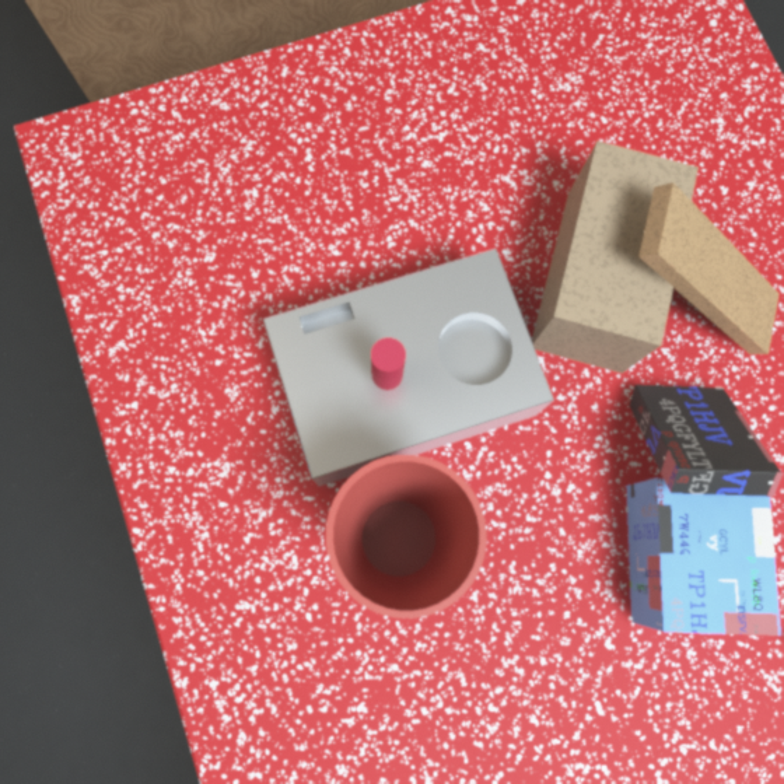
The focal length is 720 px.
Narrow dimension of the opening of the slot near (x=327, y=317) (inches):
0.4
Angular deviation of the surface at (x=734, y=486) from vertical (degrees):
44
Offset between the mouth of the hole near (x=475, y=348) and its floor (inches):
0.5
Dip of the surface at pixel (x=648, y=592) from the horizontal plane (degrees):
90
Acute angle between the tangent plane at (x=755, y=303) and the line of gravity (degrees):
50
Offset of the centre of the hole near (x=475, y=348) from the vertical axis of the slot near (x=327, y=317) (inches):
3.3
